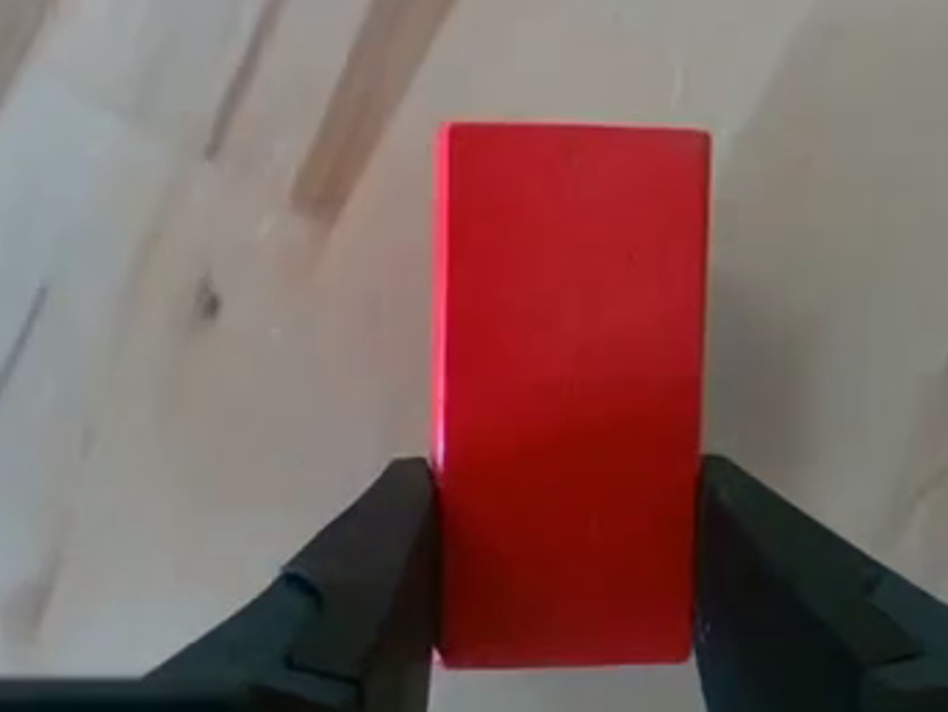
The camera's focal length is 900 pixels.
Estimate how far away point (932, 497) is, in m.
0.137
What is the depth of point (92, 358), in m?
0.116
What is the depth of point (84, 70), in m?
0.112
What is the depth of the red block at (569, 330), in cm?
9.6
